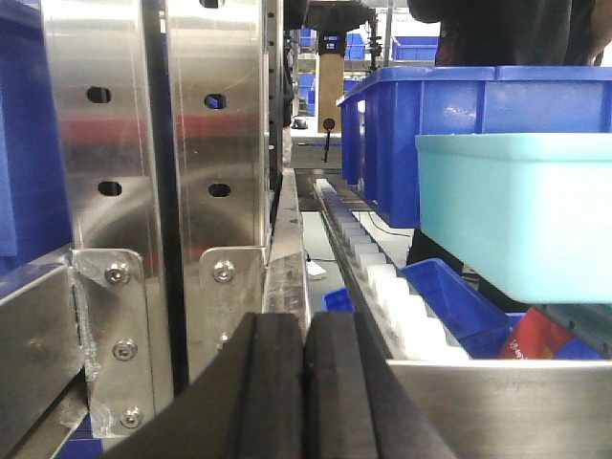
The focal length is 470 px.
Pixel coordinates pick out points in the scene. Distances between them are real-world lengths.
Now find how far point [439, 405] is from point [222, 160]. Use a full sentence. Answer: Point [222, 160] and point [439, 405] sit about 16.0 cm from each other.
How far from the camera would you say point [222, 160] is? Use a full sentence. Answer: The estimated depth of point [222, 160] from the camera is 25.5 cm.
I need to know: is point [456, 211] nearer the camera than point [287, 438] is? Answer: no
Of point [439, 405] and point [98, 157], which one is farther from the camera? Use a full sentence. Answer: When point [98, 157] and point [439, 405] are compared by camera distance, the farther is point [98, 157].
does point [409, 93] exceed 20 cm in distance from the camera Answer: yes
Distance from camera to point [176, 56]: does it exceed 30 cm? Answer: no
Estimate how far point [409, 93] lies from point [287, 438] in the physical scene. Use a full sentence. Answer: distance from point [287, 438] to point [409, 93] is roughly 45.0 cm
